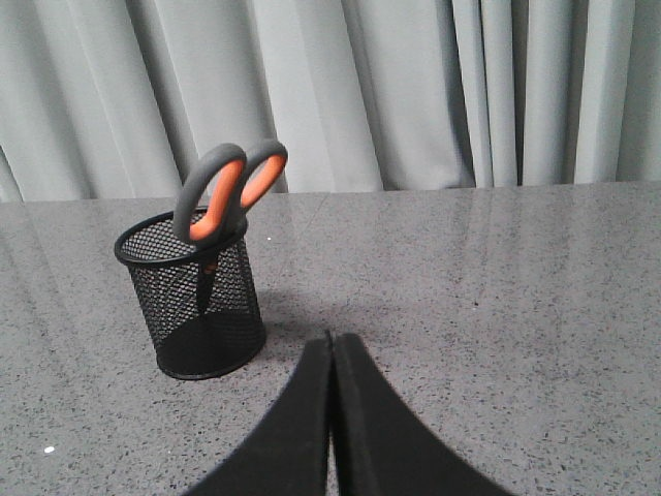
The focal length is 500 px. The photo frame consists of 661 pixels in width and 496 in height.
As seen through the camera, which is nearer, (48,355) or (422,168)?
(48,355)

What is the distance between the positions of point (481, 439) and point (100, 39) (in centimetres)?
62.4

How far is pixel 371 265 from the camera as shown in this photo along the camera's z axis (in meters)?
0.475

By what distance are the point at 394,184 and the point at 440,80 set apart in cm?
14.8

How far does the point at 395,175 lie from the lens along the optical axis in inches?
26.91

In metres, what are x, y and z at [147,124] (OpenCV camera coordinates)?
(-0.252, -0.151, 0.684)

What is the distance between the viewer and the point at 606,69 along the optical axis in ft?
1.835

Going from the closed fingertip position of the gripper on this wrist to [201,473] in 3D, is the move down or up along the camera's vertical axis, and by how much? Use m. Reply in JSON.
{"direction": "down", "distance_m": 0.099}

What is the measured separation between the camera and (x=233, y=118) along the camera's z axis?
0.663 metres

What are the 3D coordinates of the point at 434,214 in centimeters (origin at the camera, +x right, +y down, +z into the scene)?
(11.0, -2.5, 55.9)

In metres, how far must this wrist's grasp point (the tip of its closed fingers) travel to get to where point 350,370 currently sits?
0.024

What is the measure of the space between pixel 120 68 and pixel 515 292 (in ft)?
1.802

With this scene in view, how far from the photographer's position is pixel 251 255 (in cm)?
52.3

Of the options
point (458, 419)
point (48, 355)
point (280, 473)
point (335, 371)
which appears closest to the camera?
point (280, 473)

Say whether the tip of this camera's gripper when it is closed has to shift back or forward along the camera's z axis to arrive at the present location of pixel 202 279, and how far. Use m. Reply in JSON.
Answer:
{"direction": "forward", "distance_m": 0.201}

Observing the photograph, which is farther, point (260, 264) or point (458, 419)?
point (260, 264)

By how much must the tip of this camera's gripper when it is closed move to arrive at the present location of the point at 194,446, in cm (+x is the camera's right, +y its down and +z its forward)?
(-8.3, 9.2, 18.4)

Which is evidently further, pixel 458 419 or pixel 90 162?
pixel 90 162

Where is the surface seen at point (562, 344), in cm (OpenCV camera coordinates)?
(15.3, 7.2, 34.2)

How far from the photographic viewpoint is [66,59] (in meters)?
0.702

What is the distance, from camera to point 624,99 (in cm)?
58.1

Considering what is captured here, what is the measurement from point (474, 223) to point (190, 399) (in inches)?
12.99

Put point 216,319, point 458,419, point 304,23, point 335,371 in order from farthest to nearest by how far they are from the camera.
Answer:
point 304,23 > point 216,319 > point 458,419 > point 335,371

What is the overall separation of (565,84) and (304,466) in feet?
2.063

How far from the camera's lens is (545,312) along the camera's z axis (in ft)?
1.234

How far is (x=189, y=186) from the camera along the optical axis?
261 mm

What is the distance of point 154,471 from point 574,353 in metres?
0.268
